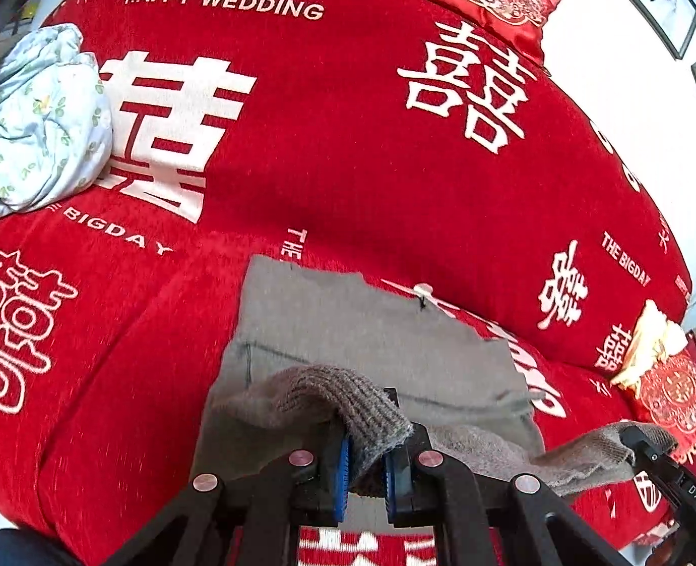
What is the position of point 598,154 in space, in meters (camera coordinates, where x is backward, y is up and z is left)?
(-0.496, 0.318, -0.560)

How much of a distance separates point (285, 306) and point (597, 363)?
868 millimetres

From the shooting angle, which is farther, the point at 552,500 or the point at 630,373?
the point at 630,373

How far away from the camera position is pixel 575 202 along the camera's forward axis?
534 mm

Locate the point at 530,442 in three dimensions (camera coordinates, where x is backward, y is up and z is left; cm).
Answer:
(-32.5, -20.9, -24.5)

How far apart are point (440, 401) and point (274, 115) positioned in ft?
1.586

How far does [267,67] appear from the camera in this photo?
42.6 centimetres

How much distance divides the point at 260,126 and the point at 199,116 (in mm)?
113

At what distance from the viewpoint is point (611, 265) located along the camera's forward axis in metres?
0.600

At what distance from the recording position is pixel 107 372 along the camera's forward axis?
214 mm

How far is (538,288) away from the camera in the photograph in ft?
1.828

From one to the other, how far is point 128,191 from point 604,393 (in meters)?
1.217

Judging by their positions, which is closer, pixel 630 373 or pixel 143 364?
pixel 143 364

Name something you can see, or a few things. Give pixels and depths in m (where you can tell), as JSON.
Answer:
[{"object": "red bedspread", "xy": [344, 165], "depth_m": 0.462}, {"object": "grey knitted garment", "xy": [365, 331], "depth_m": 0.378}, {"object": "crumpled pale floral cloth", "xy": [27, 124]}]

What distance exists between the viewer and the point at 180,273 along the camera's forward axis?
15.00 inches

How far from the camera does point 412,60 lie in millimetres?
430

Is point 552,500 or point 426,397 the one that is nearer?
point 552,500

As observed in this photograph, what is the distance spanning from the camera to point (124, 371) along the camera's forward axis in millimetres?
221
